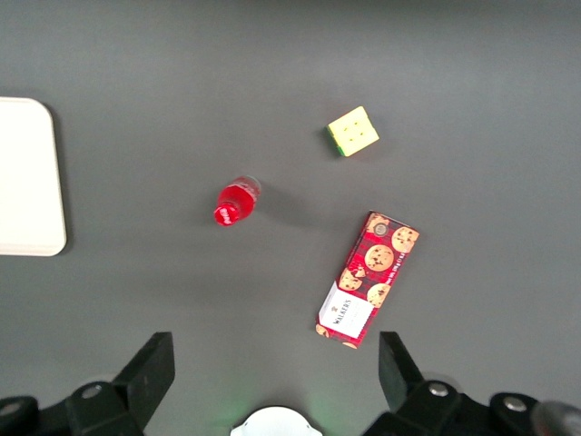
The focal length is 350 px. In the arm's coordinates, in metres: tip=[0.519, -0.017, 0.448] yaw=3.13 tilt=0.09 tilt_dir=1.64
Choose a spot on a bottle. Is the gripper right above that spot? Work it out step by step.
Bottle: at (237, 199)
Spot straight below the gripper: (288, 190)
Gap right in the picture: about -0.065 m
Gap up in the picture: about 0.009 m (as if seen from straight overhead; perspective puts the point's pixel below the landing spot)
Picture right, in the arm's axes = (cos(yaw), sin(yaw)) = (cos(3.13), sin(3.13)) = (-1.000, 0.012)
Picture up, in the arm's axes = (-sin(yaw), cos(yaw)) = (-0.012, -1.000)
Move = gap right * picture right + gap up * picture up = -0.065 * (-1.000, 0.012) + 0.009 * (-0.012, -1.000) = (0.065, -0.010) m
Target = tip + move = (0.519, -0.017) + (0.065, -0.010) = (0.584, -0.027) m
Distance to move = sqrt(0.065^2 + (-0.010)^2) = 0.066 m
Lined up (within 0.02 m)? 0.066 >= 0.02, so no
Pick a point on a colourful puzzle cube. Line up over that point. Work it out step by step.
Colourful puzzle cube: at (354, 132)
Spot straight below the gripper: (288, 190)
Gap right in the picture: about 0.103 m
Gap up in the picture: about 0.095 m
Picture right, in the arm's axes = (cos(yaw), sin(yaw)) = (cos(3.13), sin(3.13)) = (-1.000, 0.012)
Picture up, in the arm's axes = (-sin(yaw), cos(yaw)) = (-0.012, -1.000)
Move = gap right * picture right + gap up * picture up = 0.103 * (-1.000, 0.012) + 0.095 * (-0.012, -1.000) = (-0.104, -0.094) m
Target = tip + move = (0.519, -0.017) + (-0.104, -0.094) = (0.415, -0.111) m
Distance to move = sqrt((-0.104)^2 + (-0.094)^2) = 0.140 m
Lined up before the move (within 0.02 m)? 0.140 >= 0.02, so no
